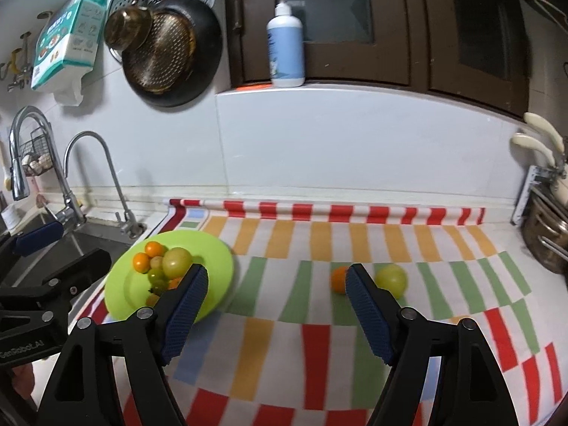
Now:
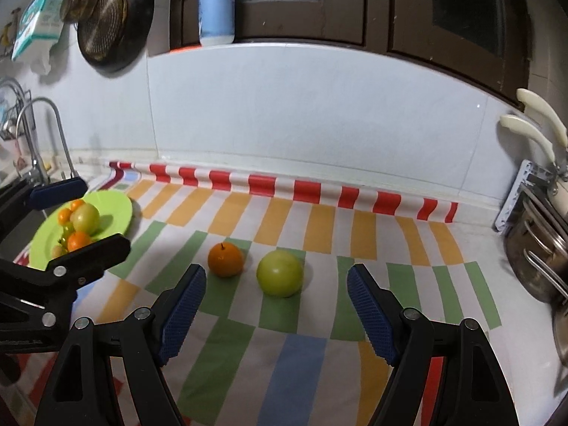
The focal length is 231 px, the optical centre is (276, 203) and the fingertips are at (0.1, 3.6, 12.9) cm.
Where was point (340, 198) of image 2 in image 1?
[403, 216]
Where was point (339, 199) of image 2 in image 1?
[402, 217]
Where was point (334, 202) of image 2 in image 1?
[398, 220]
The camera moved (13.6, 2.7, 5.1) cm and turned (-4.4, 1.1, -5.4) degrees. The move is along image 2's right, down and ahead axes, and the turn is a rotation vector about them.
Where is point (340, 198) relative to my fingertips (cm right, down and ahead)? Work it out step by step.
In image 1: (403, 216)
Lens distortion: too large to triangulate
Depth ≈ 36.1 cm
Right of the camera ≈ 10.2 cm
Down from the camera ≈ -0.9 cm
From the fingertips = (right, down, depth) − fingertips = (10.2, -0.9, 36.1) − (0.1, 3.6, 12.9) = (10.1, -4.5, 23.2) cm
Would the fingertips close on that exact spot? no
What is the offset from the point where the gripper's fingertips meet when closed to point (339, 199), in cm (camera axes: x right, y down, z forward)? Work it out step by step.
In image 1: (402, 217)
Lens distortion: too large to triangulate
Depth ≈ 36.3 cm
Right of the camera ≈ 10.1 cm
Down from the camera ≈ -0.7 cm
From the fingertips = (right, down, depth) − fingertips = (10.1, -0.7, 36.3) − (0.1, 3.6, 12.9) = (10.0, -4.3, 23.4) cm
Would the fingertips close on that exact spot? no
